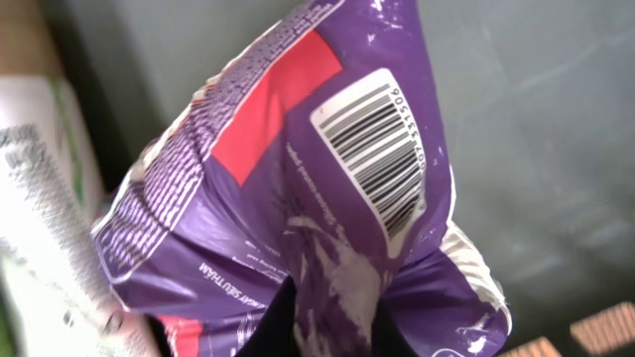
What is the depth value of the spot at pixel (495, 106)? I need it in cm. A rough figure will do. 13 cm
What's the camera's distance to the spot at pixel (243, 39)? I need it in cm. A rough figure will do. 12 cm
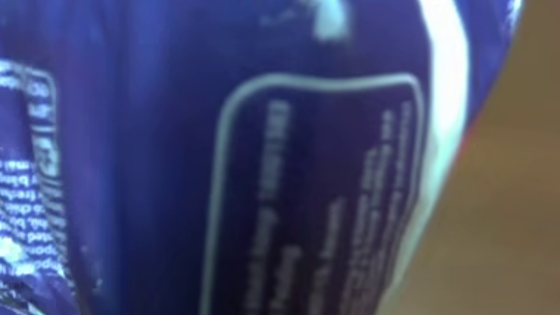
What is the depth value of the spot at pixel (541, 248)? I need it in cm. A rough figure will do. 47 cm
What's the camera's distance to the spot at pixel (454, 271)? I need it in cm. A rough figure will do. 45 cm
